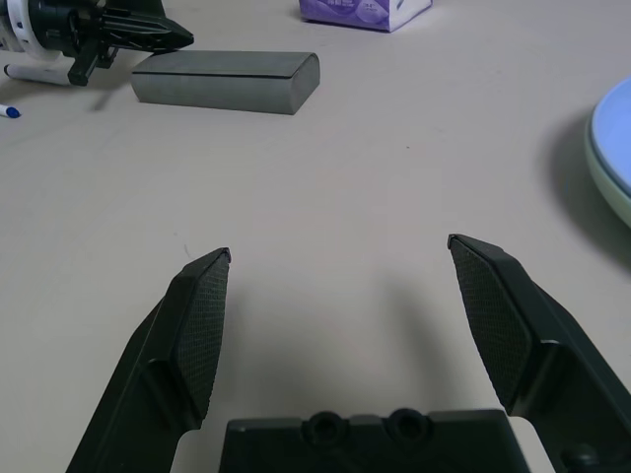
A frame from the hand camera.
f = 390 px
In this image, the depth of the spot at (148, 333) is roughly 0.085 metres.
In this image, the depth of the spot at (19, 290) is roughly 0.196 metres.
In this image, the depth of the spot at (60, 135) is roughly 0.319 metres.
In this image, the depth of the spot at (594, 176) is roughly 0.190 metres.
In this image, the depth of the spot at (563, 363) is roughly 0.075 metres.
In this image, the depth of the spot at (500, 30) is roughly 0.376 metres.
